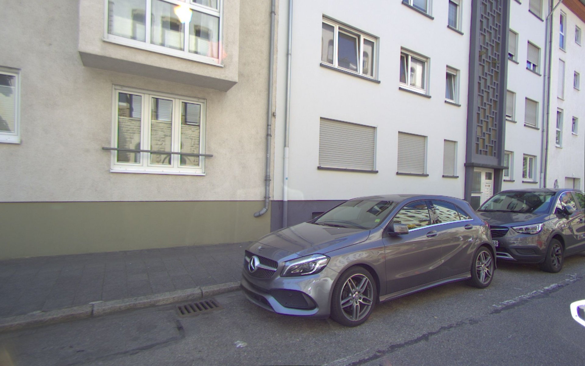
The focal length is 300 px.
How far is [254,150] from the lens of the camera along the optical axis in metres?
7.50

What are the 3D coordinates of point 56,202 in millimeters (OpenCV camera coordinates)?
(-4444, 299, 5593)

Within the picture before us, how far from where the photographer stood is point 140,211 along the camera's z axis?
6.27m

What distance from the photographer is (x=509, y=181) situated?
15.0 metres

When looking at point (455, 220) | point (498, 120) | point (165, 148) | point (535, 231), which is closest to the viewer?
point (455, 220)

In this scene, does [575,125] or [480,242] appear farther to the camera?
[575,125]

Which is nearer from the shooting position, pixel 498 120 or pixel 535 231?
pixel 535 231

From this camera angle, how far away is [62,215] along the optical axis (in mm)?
5618

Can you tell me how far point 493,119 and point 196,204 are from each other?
1377 cm

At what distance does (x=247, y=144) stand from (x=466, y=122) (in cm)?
981

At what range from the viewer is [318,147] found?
861 centimetres

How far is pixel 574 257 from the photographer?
6.84 metres

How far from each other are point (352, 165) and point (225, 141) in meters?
4.10

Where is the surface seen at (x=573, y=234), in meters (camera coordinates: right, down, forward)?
(5.75, 0.96, 6.18)

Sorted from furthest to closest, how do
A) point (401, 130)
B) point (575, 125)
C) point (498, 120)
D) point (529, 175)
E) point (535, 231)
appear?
1. point (575, 125)
2. point (529, 175)
3. point (498, 120)
4. point (401, 130)
5. point (535, 231)

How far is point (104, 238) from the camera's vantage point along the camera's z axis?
19.6 ft

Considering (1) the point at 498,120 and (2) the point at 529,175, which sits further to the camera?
(2) the point at 529,175

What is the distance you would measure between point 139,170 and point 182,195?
1.00 metres

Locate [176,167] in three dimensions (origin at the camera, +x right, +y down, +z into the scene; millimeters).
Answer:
(-2649, -377, 6712)

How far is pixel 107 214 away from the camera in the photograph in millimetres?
5992

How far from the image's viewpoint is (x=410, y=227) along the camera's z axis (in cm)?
465

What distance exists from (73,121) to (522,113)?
19126 millimetres

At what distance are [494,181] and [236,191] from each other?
41.1 ft
